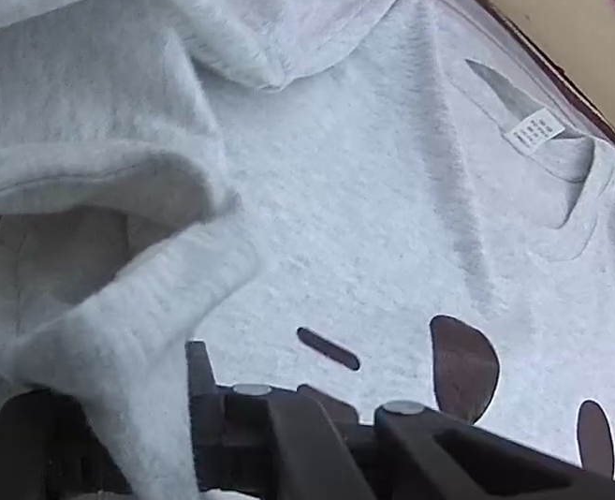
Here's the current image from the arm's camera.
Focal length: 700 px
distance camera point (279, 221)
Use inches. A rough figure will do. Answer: about 10in
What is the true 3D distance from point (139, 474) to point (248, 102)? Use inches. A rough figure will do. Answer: about 7in
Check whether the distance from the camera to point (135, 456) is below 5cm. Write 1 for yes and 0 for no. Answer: 0
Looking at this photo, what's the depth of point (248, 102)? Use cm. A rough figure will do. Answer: about 26cm
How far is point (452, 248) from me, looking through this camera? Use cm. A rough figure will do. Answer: about 32cm
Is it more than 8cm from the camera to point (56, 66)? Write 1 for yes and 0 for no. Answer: 1
